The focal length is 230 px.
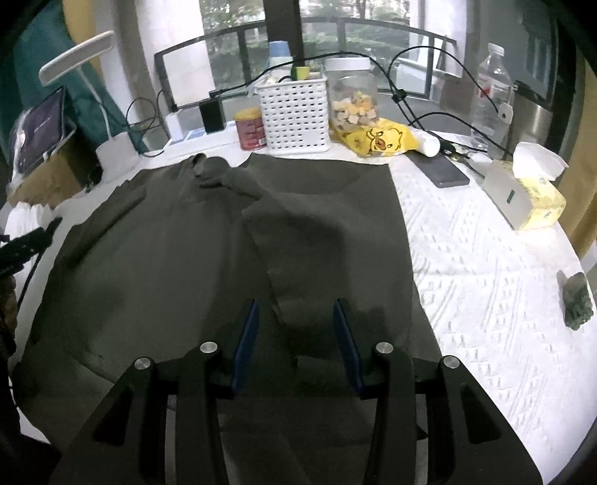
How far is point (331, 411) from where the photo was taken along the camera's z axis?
0.111 metres

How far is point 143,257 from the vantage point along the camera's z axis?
0.211m

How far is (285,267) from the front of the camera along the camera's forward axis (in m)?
0.181

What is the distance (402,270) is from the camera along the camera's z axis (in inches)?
6.31

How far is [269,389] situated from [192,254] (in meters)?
0.145

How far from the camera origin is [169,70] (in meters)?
1.310

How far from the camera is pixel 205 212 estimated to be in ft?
0.805

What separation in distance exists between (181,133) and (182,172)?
12.7 cm

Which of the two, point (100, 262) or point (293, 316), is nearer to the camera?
point (293, 316)

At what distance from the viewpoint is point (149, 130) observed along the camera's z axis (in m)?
0.393

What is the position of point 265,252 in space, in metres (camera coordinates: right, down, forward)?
(-0.026, 0.007, 0.196)

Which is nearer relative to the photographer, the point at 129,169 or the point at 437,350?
the point at 437,350

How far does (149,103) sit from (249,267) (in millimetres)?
2042

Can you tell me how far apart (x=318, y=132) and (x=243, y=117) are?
122mm

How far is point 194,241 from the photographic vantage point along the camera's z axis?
0.219 m

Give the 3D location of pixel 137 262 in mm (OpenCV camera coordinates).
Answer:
(-171, 20, 208)

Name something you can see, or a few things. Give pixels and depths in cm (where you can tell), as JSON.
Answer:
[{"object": "yellow bag", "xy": [381, 140], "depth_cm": 27.3}, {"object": "water bottle", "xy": [491, 90]}, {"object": "white perforated basket", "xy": [295, 116], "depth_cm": 28.0}, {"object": "snack jar", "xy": [353, 101], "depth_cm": 26.5}, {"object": "tissue box", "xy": [530, 198]}, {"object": "phone", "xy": [440, 170], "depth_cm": 25.8}]

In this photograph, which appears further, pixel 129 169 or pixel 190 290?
pixel 129 169
